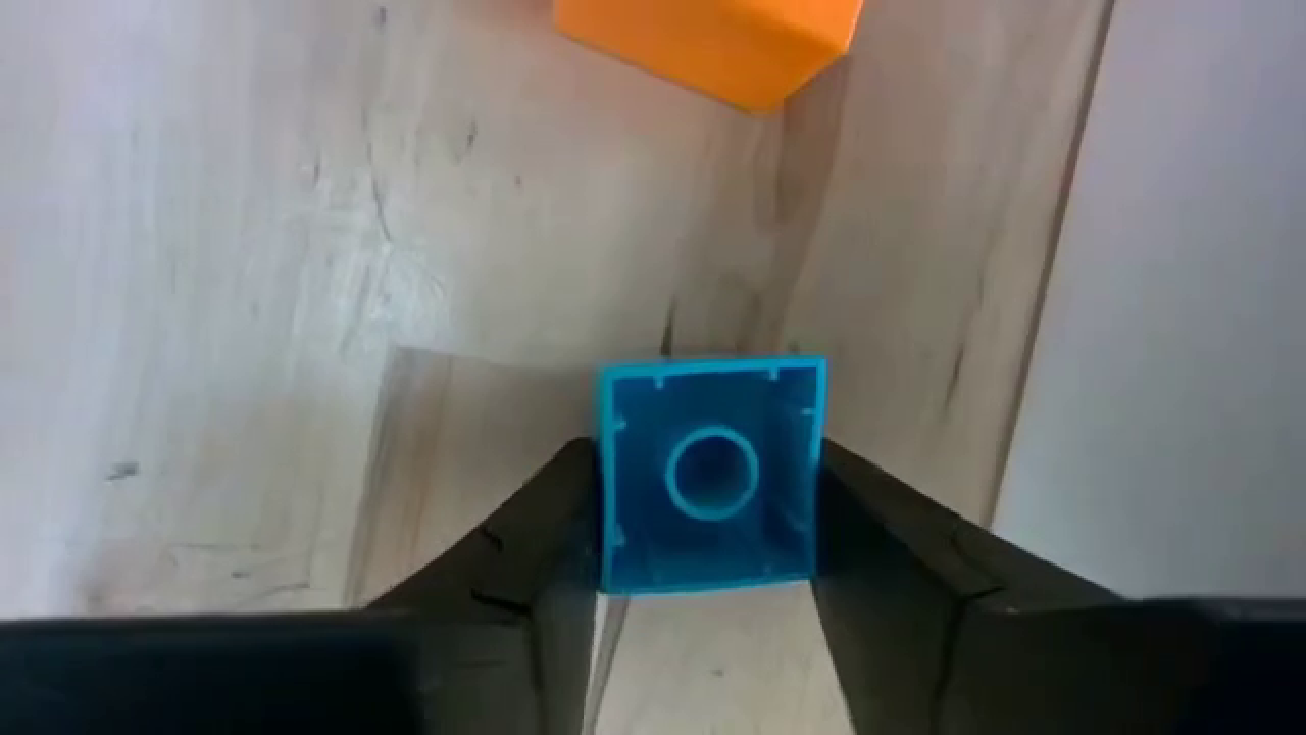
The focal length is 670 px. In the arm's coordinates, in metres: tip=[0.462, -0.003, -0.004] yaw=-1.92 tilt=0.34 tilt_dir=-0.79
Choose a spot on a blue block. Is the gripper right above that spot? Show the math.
Blue block: pixel (711, 474)
Where the gripper would land: (714, 477)
Offset right in the picture ~ -0.002 m
Offset up in the picture ~ 0.002 m
Picture right, in the arm's axes = (cos(yaw), sin(yaw)) = (cos(-1.92), sin(-1.92)) = (-0.342, -0.940)
Picture up, in the arm's axes = (-sin(yaw), cos(yaw)) = (0.940, -0.342)
Move = offset right * picture right + offset up * picture up = -0.002 * (-0.342, -0.940) + 0.002 * (0.940, -0.342) = (0.003, 0.001) m
New position = tip + move = (0.462, -0.003) + (0.003, 0.001) = (0.465, -0.002) m
Distance to move = sqrt(0.003**2 + 0.001**2) = 0.003 m
Lined up (within 0.02 m)? 0.003 < 0.02, so yes
